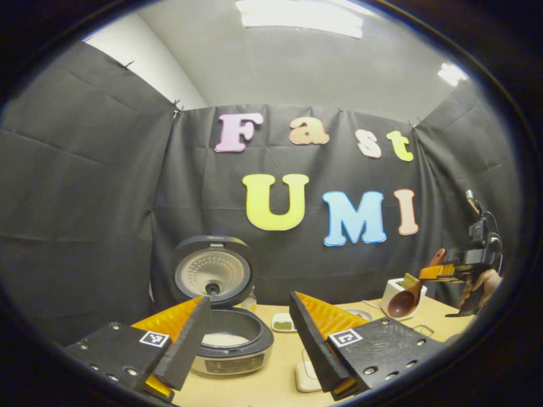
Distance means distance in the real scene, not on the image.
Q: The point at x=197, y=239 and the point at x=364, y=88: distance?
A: I'd say 302 cm.
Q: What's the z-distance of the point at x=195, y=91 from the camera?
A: Somewhere near 227 cm.
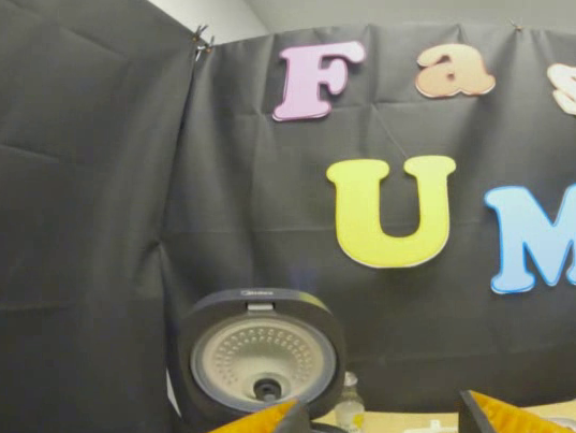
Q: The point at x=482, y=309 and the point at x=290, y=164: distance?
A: I'd say 72 cm.
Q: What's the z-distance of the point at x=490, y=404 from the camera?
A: Somewhere near 11 cm.
